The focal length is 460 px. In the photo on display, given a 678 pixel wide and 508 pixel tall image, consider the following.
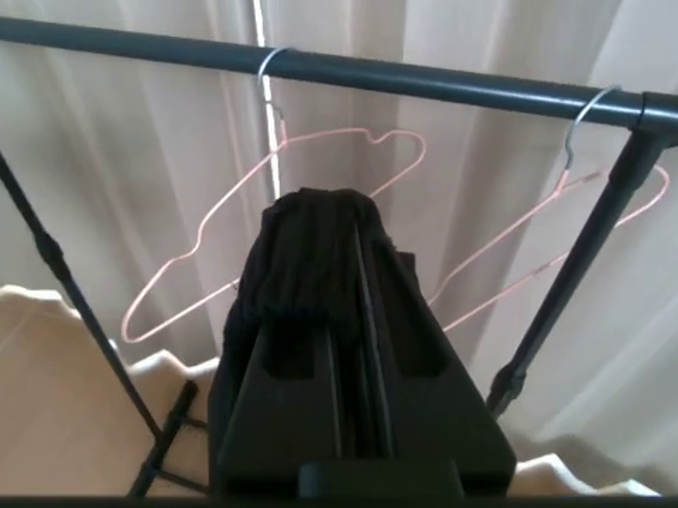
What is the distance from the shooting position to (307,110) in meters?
0.660

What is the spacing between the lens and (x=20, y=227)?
4.021 feet

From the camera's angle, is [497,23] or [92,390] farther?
[92,390]

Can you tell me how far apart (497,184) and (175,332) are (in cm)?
99.4

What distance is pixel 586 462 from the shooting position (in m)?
1.173

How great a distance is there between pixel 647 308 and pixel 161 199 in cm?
87.5

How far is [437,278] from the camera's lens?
89.5cm

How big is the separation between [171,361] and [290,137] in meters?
1.081

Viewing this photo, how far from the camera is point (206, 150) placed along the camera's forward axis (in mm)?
772

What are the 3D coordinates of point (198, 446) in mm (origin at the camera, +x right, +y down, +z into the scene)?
(-414, 569, 1325)

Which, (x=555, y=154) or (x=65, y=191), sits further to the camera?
(x=65, y=191)

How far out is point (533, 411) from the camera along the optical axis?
1.084m

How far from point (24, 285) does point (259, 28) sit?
1.434 meters

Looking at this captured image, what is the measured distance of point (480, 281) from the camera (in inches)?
32.84

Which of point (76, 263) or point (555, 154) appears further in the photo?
point (76, 263)

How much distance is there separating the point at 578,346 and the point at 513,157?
448 millimetres

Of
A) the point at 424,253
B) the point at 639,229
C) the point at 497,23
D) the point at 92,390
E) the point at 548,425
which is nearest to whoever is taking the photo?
the point at 497,23

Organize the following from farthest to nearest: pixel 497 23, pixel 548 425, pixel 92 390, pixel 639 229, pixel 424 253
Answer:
pixel 92 390 > pixel 548 425 > pixel 424 253 > pixel 639 229 > pixel 497 23

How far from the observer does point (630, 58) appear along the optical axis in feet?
1.672

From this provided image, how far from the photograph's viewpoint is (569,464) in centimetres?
120.1

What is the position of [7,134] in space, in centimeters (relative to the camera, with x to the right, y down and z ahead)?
(-67.8, -24.5, 88.5)

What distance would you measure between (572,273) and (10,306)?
6.290ft

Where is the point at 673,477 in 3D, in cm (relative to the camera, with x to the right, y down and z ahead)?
(75.9, 51.1, 110.1)
